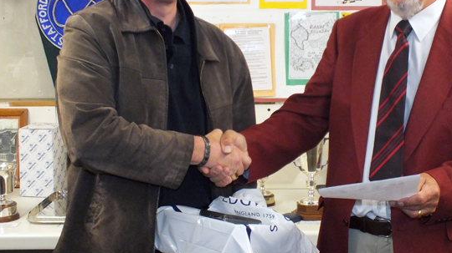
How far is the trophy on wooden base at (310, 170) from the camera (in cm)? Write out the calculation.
Edges: (323, 137), (319, 220)
Real size ≈ 35.8 cm
Apparent size = √((323 - 319)² + (220 - 137)²) = 83 px
Focal length ≈ 500 px
Distance = focal length · real size / apparent size = 500 · 35.8 / 83 = 215.7 cm
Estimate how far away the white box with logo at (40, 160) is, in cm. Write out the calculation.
Edges: (42, 123), (43, 197)
Real size ≈ 32.8 cm
Apparent size = √((43 - 42)² + (197 - 123)²) = 74 px
Distance = focal length · real size / apparent size = 500 · 32.8 / 74 = 221.6 cm
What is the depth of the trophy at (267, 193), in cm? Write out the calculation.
Edges: (261, 178), (272, 206)
Real size ≈ 13.2 cm
Apparent size = √((272 - 261)² + (206 - 178)²) = 30 px
Distance = focal length · real size / apparent size = 500 · 13.2 / 30 = 220.0 cm
